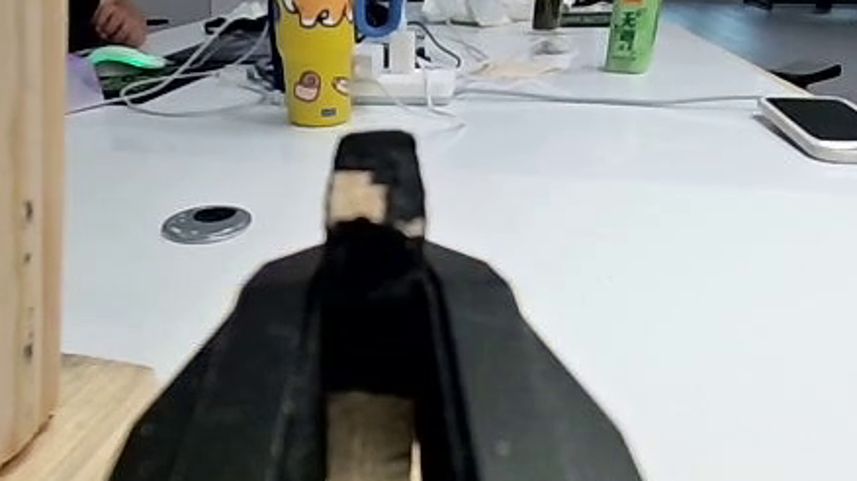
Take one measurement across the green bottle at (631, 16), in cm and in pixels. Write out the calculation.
Actual size ≈ 6.0 cm
Endpoints: (612, 14), (658, 21)
Size in pixels = √((658 − 612)² + (21 − 14)²) = 47 px
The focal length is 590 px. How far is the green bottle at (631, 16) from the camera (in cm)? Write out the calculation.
Depth = focal length × actual size / size in pixels = 590 × 6.0 / 47 = 75.3 cm
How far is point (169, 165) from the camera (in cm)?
49.8
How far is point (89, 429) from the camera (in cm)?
20.3
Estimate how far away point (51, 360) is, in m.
0.19
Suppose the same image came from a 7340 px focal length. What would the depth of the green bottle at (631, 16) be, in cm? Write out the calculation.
Depth = focal length × actual size / size in pixels = 7340 × 6.0 / 47 = 937.0 cm
